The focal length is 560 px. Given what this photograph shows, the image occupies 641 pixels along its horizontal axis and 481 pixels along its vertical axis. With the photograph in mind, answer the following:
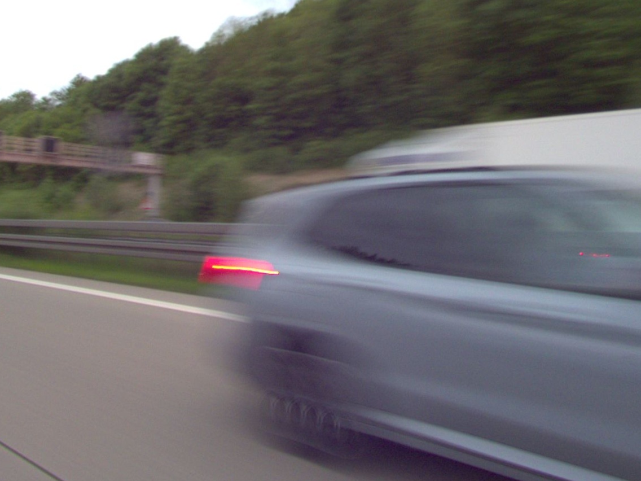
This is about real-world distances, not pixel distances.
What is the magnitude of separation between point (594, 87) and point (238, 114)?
1459 inches

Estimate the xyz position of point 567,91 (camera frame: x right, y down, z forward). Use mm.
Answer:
(18321, -10788, 42556)

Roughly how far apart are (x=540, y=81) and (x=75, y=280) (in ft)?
140

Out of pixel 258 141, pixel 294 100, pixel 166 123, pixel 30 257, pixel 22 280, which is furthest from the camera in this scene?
pixel 166 123

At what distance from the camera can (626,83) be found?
3939 centimetres

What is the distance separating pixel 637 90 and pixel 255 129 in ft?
127

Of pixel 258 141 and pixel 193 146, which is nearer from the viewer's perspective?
pixel 258 141

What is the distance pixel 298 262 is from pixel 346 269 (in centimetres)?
34

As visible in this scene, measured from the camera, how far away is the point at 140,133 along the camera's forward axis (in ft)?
253

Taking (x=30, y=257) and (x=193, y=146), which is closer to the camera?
(x=30, y=257)

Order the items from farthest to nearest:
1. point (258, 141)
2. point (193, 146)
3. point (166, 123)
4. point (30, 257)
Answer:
point (166, 123)
point (193, 146)
point (258, 141)
point (30, 257)

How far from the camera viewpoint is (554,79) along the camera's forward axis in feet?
151

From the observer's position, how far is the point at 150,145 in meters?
74.3

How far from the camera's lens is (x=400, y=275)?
396 cm

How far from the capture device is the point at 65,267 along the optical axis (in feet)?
43.4

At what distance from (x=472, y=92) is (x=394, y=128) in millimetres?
7647

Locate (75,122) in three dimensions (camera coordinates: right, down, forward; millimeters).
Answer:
(-33656, -15674, 74310)

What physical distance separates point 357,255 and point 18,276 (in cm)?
1092

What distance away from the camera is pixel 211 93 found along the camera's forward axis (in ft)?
213

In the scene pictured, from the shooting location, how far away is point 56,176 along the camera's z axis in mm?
74451

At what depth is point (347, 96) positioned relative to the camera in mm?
52964

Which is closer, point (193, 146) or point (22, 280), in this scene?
point (22, 280)

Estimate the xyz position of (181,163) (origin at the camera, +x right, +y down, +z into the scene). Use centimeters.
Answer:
(-1625, -874, 6444)
